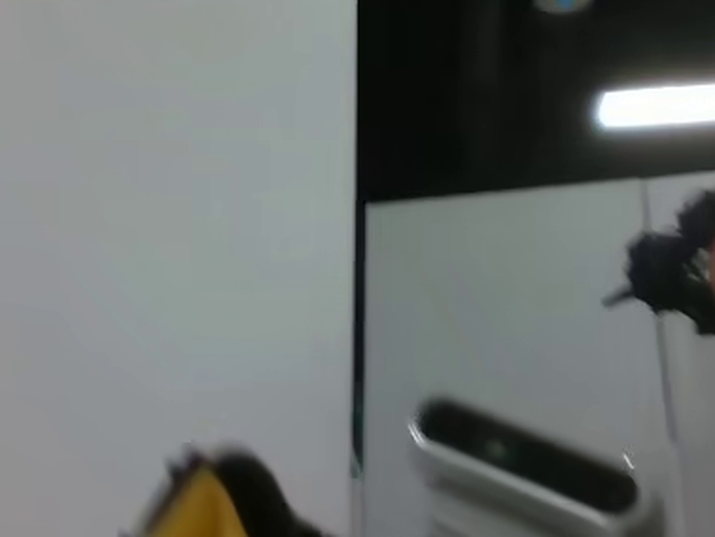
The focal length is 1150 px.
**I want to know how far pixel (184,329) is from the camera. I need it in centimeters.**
About 85.1 cm.

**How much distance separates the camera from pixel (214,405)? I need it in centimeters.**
83.0 cm from the camera.

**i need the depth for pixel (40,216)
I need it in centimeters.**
The camera is 87.9 cm from pixel (40,216).

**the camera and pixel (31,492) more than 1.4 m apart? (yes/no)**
no

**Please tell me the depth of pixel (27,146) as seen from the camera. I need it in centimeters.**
Depth: 90.2 cm.

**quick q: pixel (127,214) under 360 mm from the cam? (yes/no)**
no

